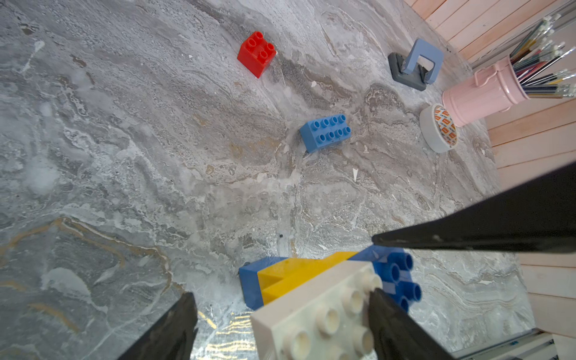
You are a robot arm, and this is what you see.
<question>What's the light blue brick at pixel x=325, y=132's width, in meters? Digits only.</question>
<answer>0.032</answer>
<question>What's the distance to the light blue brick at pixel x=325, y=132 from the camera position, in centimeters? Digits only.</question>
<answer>24.6</answer>
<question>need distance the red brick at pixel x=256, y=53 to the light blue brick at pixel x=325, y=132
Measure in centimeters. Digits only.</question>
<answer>11.5</answer>
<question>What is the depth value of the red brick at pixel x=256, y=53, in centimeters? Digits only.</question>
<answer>22.4</answer>
